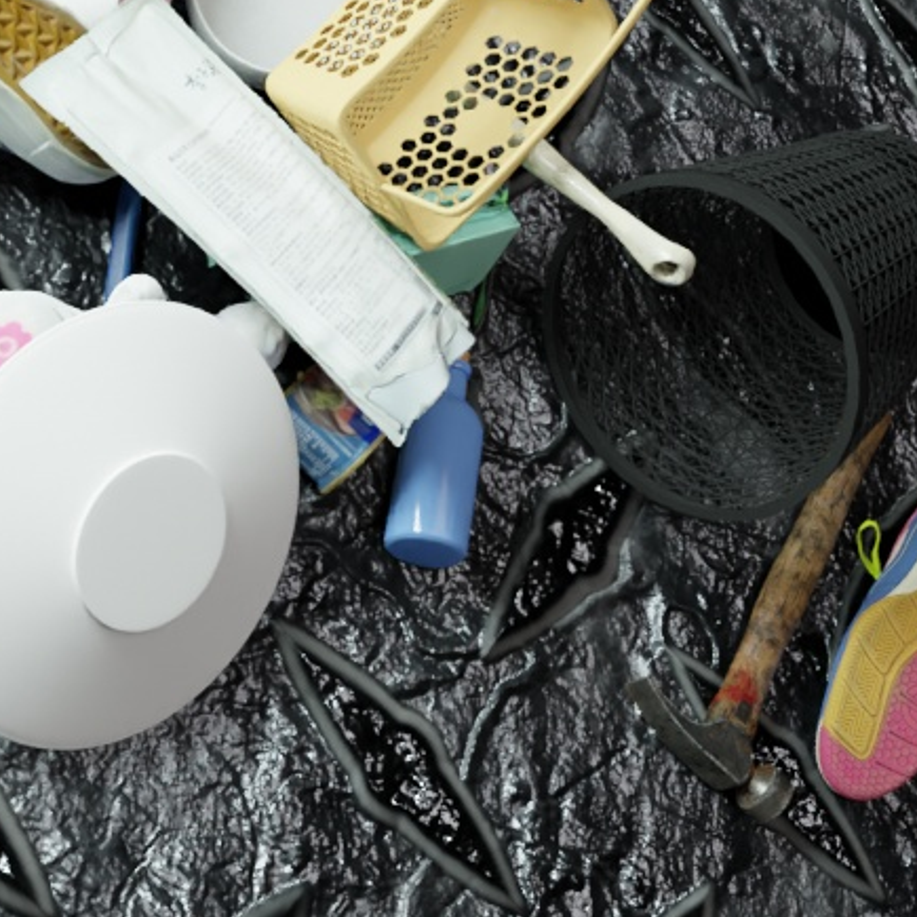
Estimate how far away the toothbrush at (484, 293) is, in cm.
122.4
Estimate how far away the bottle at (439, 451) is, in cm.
113.5
